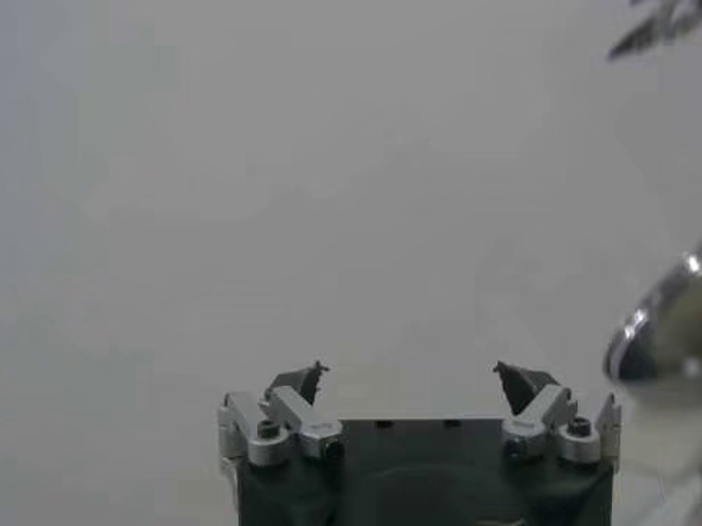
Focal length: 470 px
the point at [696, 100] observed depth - 61.0 cm
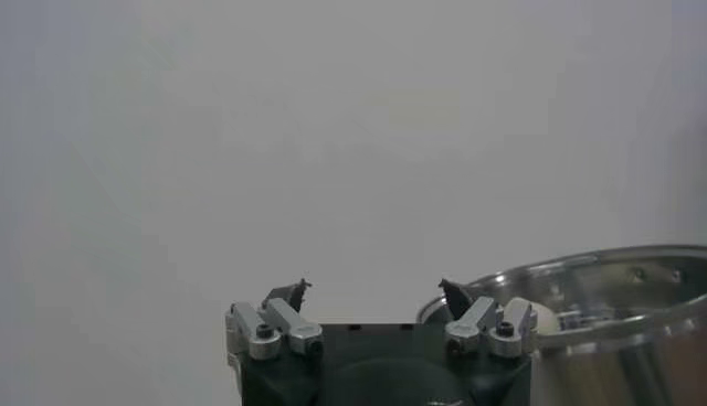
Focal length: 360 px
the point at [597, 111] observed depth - 74.6 cm
